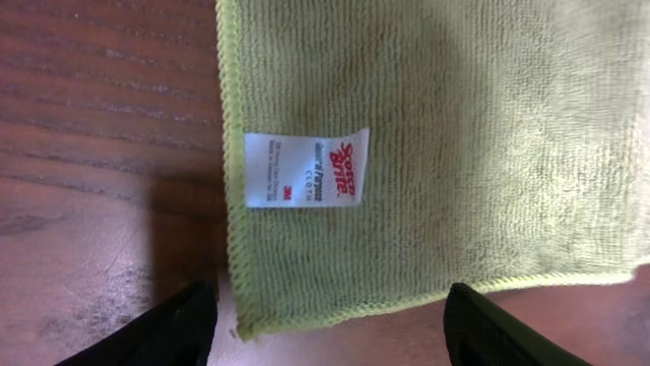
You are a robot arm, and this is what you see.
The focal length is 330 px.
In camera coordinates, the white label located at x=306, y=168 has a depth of 97 millimetres.
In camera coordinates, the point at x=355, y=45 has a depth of 100 millimetres.
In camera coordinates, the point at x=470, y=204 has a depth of 112 millimetres.
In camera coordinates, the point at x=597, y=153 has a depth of 120 millimetres.
